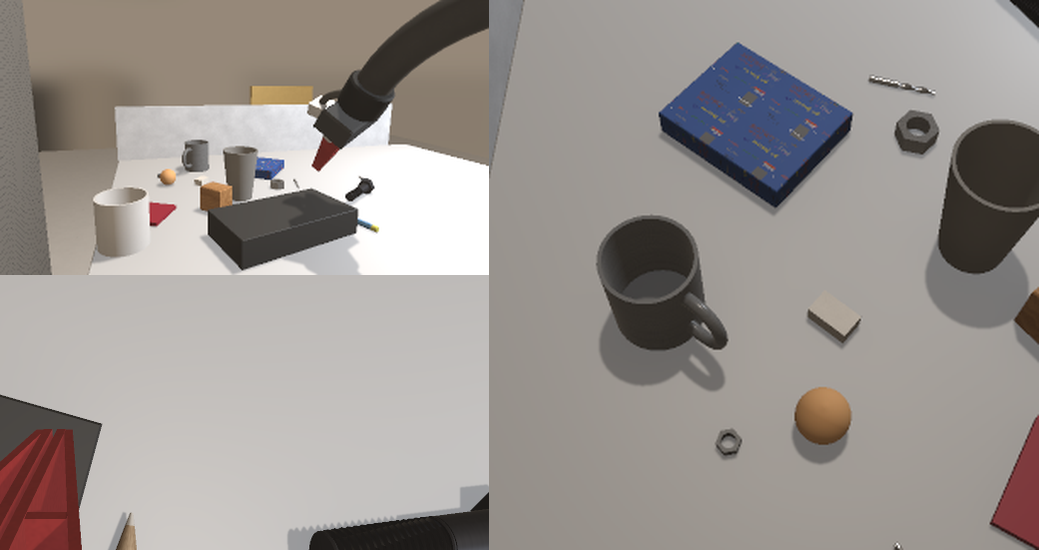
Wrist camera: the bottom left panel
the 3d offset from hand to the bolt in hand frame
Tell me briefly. 126 millimeters to the right, 80 millimeters down and 83 millimeters forward to get there.
